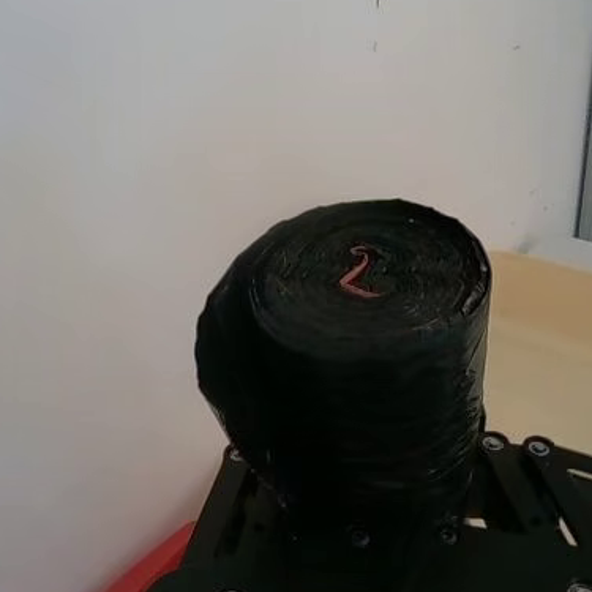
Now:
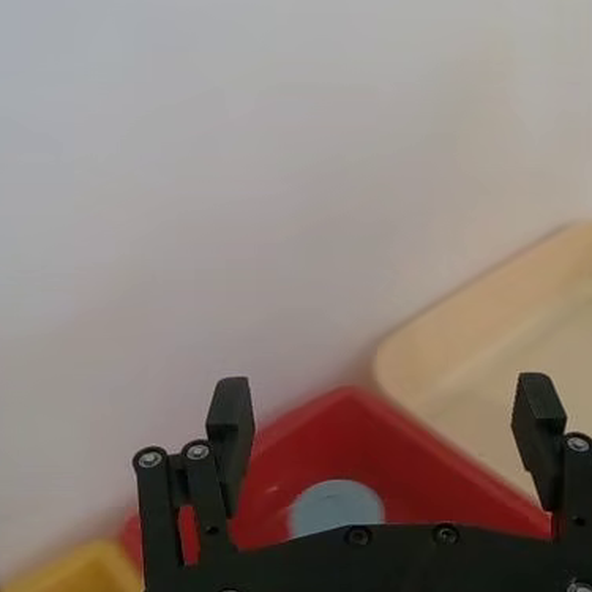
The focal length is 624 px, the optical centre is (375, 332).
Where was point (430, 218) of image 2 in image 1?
hidden
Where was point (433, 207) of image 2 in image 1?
hidden
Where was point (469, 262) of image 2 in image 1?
hidden
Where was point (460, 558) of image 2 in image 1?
on the gripper
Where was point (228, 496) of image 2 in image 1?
on the gripper
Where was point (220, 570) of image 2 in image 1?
on the gripper
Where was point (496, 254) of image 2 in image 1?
hidden
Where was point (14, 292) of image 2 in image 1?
out of view
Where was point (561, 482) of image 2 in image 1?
on the gripper
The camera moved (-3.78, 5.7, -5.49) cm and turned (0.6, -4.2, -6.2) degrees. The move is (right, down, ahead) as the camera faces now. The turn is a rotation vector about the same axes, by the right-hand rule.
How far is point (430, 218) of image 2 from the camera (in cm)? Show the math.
In image 1: hidden, so can't triangulate
Depth by eye ≈ 52.5 cm
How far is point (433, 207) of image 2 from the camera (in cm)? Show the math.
In image 1: hidden, so can't triangulate
Depth by eye ≈ 52.3 cm
